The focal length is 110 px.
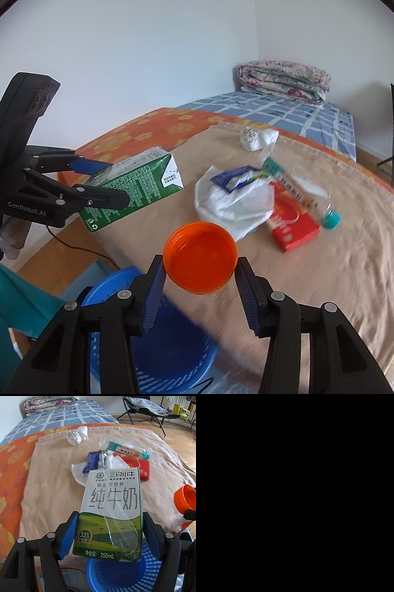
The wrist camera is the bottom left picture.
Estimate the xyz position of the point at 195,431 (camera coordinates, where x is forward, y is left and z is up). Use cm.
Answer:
(160.2, -240.3, 152.7)

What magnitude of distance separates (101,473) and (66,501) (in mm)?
169

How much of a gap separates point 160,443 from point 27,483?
60.9cm

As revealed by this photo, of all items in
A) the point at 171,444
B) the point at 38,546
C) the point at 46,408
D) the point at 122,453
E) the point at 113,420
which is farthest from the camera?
the point at 171,444

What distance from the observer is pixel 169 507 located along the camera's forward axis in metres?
0.269

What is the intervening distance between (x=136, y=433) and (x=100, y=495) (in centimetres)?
52.1

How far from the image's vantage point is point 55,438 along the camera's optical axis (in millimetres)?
436

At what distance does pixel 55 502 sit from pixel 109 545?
217 millimetres

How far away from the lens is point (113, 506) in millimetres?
107

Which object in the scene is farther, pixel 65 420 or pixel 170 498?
pixel 65 420

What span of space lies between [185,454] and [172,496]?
121.8 centimetres

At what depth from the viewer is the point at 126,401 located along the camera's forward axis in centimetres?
98.9

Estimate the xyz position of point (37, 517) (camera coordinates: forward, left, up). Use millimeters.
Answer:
(245, 151, -62)

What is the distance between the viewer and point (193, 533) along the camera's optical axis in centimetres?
49.8

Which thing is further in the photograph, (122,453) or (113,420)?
(113,420)

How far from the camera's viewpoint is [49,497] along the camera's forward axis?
0.277 metres

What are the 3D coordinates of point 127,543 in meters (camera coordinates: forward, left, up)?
(0.084, -0.024, -0.042)

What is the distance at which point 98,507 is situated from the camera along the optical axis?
110 mm

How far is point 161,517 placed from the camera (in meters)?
0.252

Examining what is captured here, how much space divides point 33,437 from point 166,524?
72.8cm

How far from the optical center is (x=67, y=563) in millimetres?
240

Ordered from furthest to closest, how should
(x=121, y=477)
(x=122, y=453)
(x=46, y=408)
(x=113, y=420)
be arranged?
(x=46, y=408) > (x=113, y=420) > (x=122, y=453) > (x=121, y=477)

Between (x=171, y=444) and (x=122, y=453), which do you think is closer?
(x=122, y=453)
